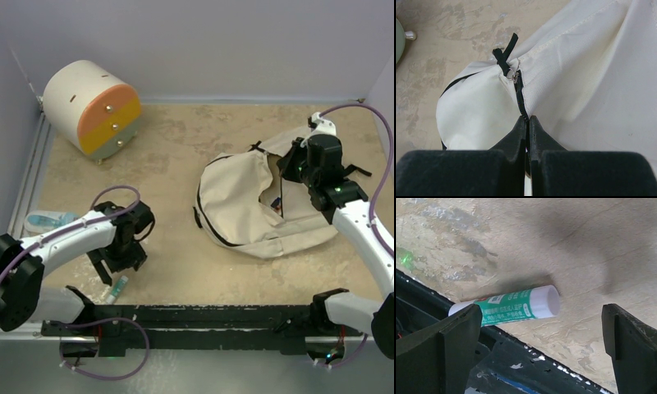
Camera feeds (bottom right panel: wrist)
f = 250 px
How far to the left or right of where the gripper is pointing is the glue stick located at (511, 306)? A rough figure will do. Left 2 centimetres
What depth would a depth sensor at the camera report for the glue stick located at (511, 306)? A rough figure will do. Approx. 16 centimetres
